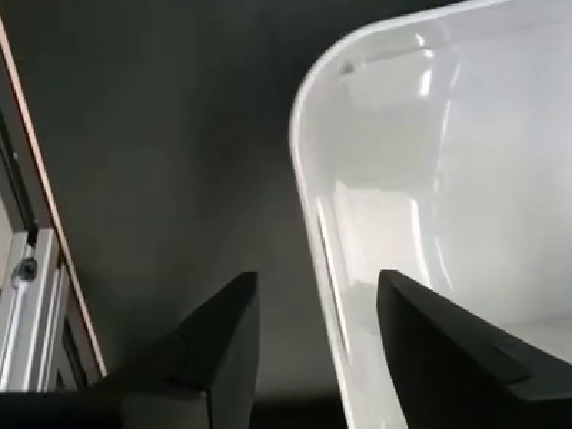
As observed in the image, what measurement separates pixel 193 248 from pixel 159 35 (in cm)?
9.1

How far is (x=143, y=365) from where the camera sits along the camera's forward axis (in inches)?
2.58

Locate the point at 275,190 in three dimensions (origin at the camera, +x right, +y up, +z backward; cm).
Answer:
(-0.5, 1.0, -20.1)

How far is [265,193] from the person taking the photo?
0.202 meters

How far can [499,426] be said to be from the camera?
0.058m

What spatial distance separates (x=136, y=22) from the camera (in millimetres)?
185

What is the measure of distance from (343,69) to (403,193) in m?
0.057

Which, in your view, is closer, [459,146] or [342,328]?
[342,328]

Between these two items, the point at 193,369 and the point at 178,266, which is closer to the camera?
the point at 193,369

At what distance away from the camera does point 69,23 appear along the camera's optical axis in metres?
0.186

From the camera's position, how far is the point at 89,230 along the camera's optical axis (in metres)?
0.212

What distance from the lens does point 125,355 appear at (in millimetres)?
230

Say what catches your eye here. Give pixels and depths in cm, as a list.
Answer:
- metal rail (32, 278): 19.9 cm

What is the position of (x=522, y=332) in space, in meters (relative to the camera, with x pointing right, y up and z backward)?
(0.105, -0.052, -0.205)

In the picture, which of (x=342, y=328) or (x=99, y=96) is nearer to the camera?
(x=342, y=328)

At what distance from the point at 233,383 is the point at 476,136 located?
0.508 feet

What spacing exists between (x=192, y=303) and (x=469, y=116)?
0.483 ft

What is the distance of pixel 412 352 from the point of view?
84 mm
